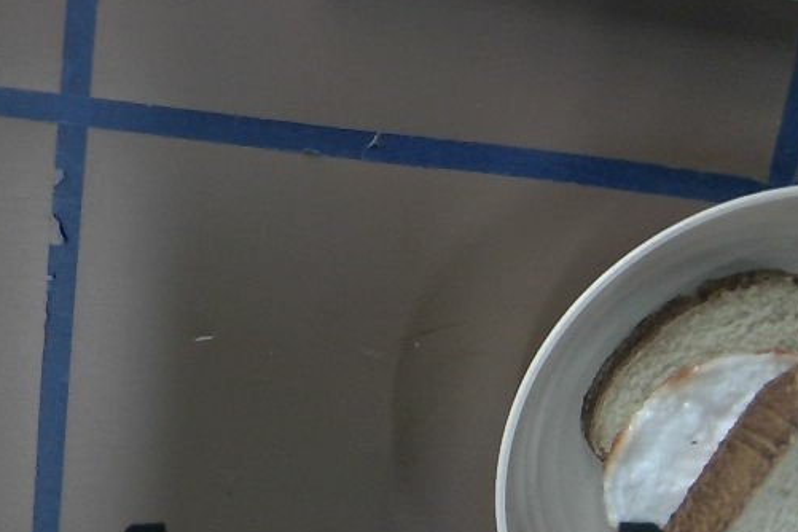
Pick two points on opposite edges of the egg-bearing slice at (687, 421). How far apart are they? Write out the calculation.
Actual span ≈ 7.1 cm
Opposite edges: (607, 520), (743, 353)
Span in pixels = √((743 − 607)² + (520 − 353)²) = 215 px
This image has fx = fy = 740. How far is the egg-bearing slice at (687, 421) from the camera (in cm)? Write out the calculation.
Distance from the camera = focal length × actual span ÷ span in pixels = 740 × 7.1 ÷ 215 = 24.4 cm
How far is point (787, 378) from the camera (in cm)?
21.8
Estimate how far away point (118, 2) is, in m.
0.24
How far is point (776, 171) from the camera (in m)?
0.25
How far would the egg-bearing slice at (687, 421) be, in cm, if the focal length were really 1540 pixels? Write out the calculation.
Distance from the camera = focal length × actual span ÷ span in pixels = 1540 × 7.1 ÷ 215 = 50.9 cm
